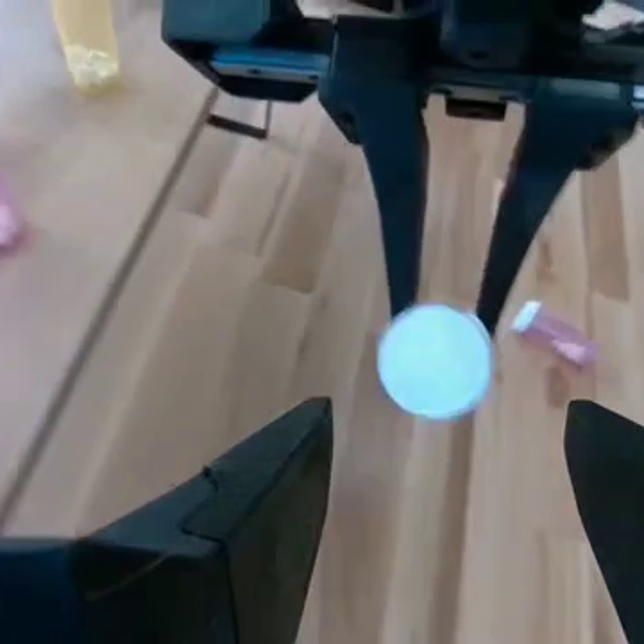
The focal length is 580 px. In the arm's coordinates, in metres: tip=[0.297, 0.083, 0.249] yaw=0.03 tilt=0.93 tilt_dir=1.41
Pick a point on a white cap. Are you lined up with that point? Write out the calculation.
White cap: pixel (433, 360)
Where the gripper would land, going straight down: (318, 601)
Offset right in the picture ~ 0.000 m
Offset up in the picture ~ 0.021 m
Picture right, in the arm's axes = (cos(yaw), sin(yaw)) = (cos(0.03), sin(0.03)) = (1.000, 0.030)
Picture up, in the arm's axes = (-sin(yaw), cos(yaw)) = (-0.030, 1.000)
Move = offset right * picture right + offset up * picture up = 0.000 * (1.000, 0.030) + 0.021 * (-0.030, 1.000) = (-0.001, 0.021) m
Target = tip + move = (0.297, 0.083) + (-0.001, 0.021) = (0.296, 0.104) m
Length of the move = sqrt((-0.001)**2 + 0.021**2) = 0.021 m
Lined up (within 0.02 m)? 0.021 >= 0.02, so no
